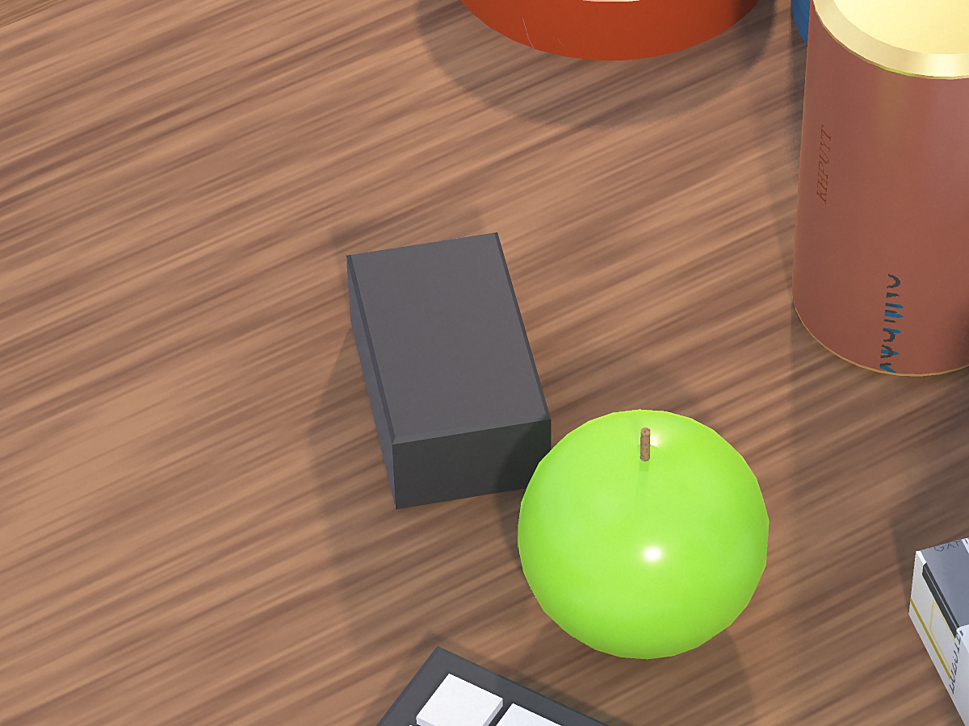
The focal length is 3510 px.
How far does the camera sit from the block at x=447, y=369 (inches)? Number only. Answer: 38
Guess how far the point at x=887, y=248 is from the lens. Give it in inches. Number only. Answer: 37
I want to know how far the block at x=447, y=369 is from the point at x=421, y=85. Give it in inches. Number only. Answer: 6
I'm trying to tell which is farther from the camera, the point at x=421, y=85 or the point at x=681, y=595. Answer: point at x=421, y=85
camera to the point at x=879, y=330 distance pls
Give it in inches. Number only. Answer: 38
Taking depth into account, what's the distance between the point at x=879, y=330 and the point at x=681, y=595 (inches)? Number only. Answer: 5
